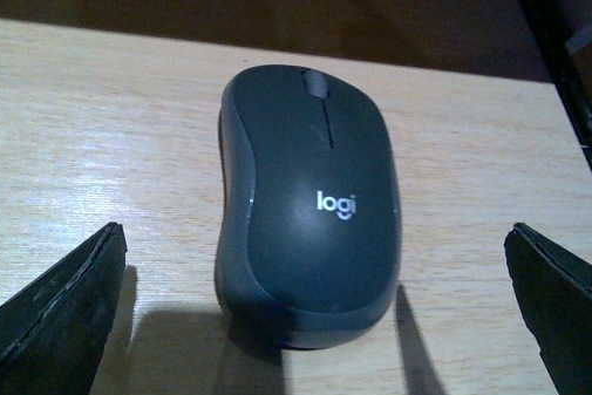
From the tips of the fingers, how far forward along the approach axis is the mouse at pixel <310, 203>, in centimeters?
Looks like 2.1 cm.
